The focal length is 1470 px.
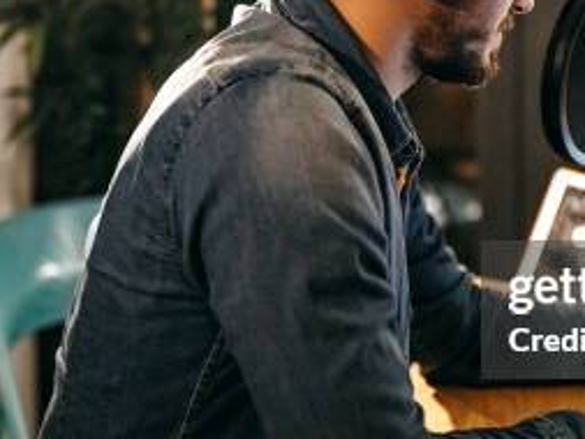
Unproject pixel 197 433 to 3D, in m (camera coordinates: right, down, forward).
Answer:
(-0.09, 0.20, 1.36)

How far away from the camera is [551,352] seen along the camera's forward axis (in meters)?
1.86

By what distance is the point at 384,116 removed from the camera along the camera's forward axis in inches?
59.3

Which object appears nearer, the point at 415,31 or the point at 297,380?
the point at 297,380

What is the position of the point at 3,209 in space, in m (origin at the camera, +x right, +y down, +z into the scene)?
(-0.66, -0.02, 3.38)

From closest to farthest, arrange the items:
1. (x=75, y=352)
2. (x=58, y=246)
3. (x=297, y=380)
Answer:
(x=297, y=380)
(x=75, y=352)
(x=58, y=246)

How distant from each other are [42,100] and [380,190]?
182 cm

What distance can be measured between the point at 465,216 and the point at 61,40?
95 cm

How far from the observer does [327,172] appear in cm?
122

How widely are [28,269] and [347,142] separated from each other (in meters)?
1.52

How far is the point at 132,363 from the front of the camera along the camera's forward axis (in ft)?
4.50

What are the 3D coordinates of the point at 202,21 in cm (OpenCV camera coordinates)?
(-18, -40, 298)

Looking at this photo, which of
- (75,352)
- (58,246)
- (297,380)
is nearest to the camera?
(297,380)

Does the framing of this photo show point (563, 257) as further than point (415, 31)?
Yes

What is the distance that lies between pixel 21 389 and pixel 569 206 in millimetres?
1861

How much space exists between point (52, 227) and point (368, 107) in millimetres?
1372

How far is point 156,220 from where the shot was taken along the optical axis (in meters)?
1.33

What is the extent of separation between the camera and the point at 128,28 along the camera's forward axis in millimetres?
3084

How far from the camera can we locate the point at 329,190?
1217mm

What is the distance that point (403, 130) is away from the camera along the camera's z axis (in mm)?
1522

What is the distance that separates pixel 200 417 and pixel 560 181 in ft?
2.89

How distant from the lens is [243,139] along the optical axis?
4.08 feet

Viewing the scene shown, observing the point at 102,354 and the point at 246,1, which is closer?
the point at 102,354
